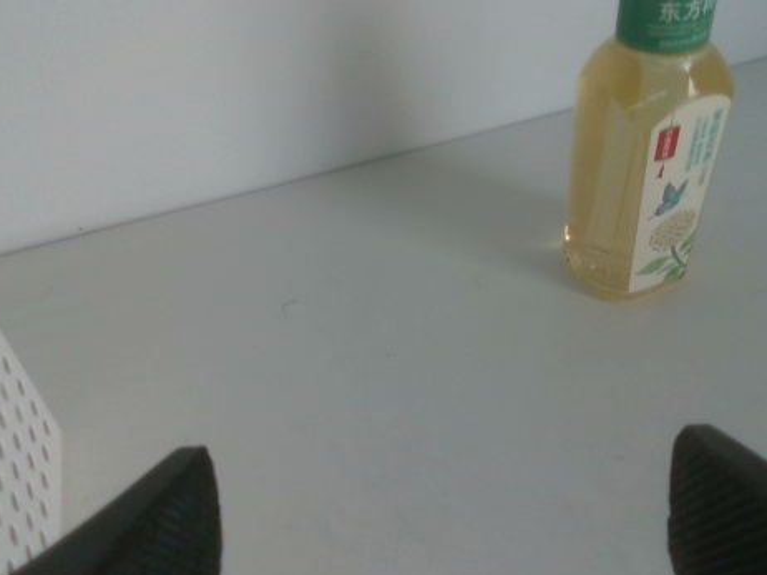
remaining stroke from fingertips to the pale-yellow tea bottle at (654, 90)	244 millimeters
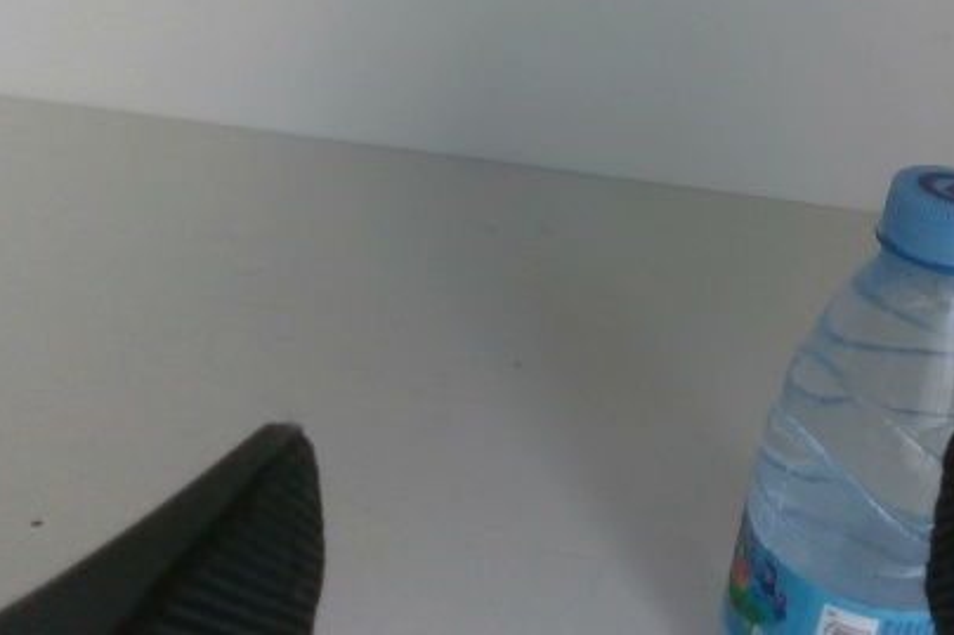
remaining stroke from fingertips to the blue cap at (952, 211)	120 millimeters
